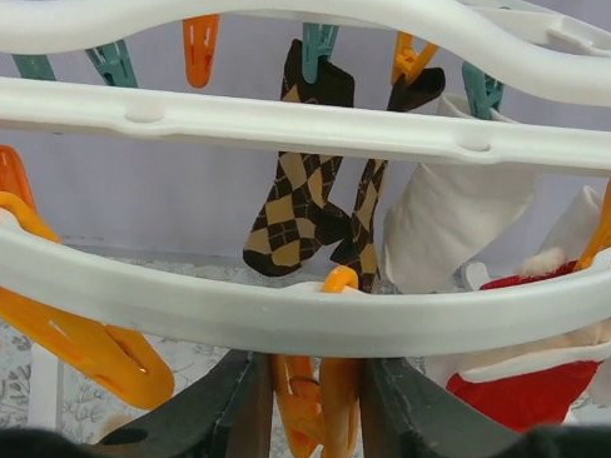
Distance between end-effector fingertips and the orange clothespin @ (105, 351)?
2.4 inches
